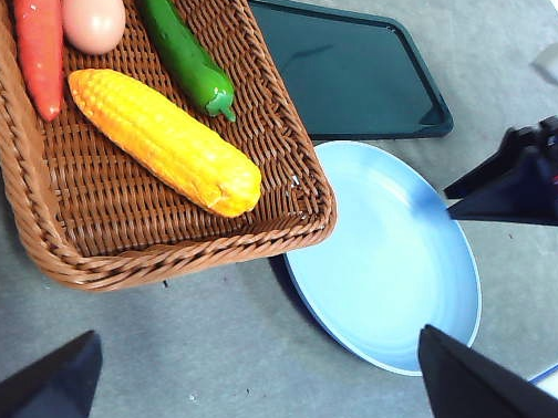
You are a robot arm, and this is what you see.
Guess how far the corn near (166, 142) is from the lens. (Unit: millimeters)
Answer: 306 mm
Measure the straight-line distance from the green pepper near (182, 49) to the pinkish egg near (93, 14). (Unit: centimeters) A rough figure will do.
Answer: 7 cm
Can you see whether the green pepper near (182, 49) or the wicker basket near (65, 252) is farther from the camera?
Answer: the green pepper
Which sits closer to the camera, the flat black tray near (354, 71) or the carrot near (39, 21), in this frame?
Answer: the carrot
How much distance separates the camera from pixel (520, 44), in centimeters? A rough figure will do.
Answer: 83 cm
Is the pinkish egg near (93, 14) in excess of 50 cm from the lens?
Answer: no
